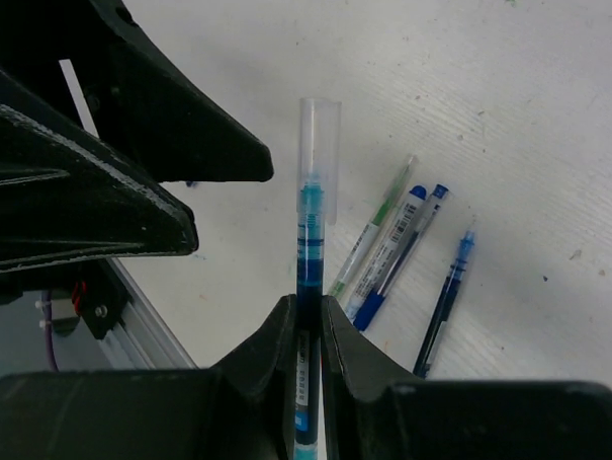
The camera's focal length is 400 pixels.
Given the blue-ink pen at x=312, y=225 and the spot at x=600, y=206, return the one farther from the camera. spot at x=600, y=206
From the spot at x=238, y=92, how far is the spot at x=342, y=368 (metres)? 0.324
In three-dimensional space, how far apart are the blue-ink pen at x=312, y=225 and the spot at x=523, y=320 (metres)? 0.165
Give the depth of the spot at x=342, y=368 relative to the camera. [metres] 0.079
